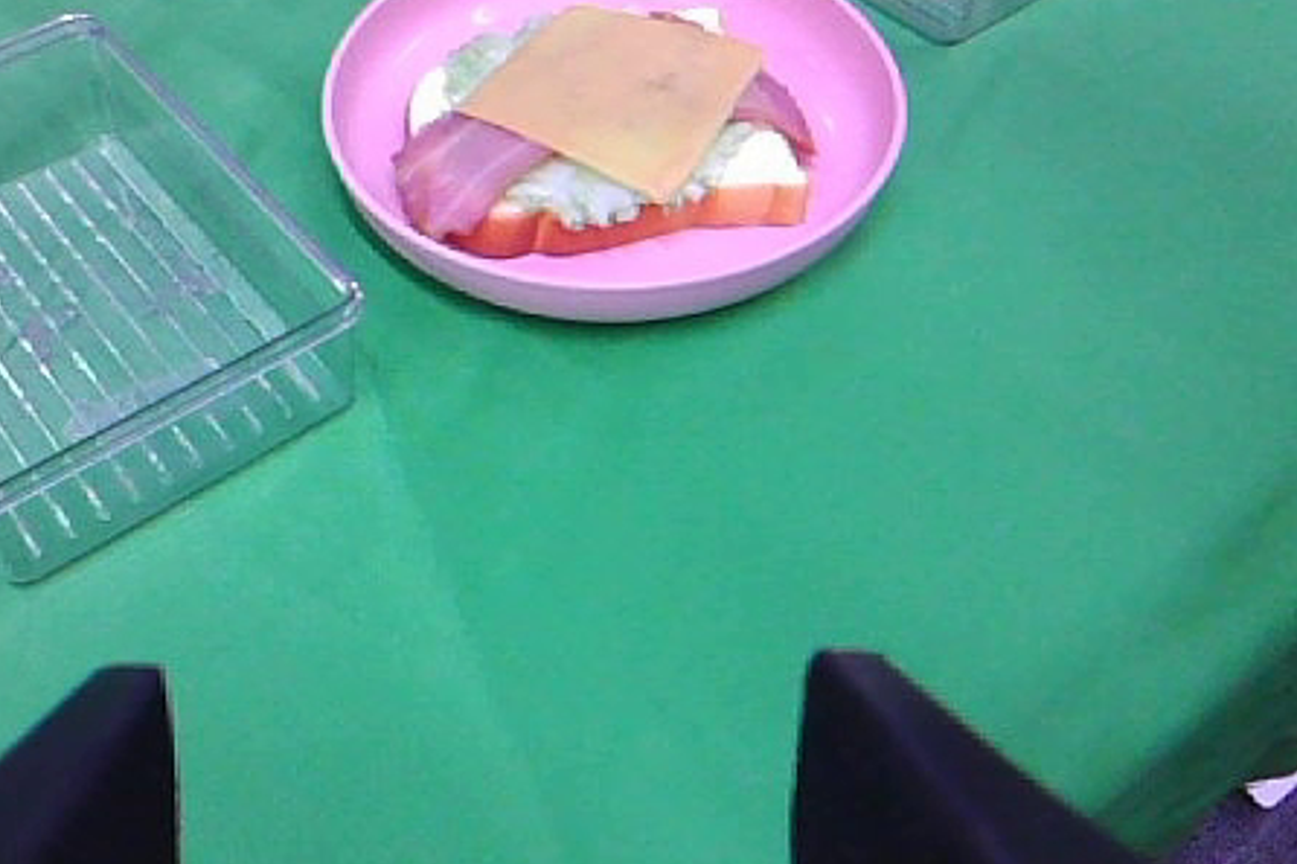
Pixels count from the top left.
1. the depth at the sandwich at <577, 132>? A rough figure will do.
~50 centimetres.
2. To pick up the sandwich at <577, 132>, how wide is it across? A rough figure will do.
~15 centimetres.
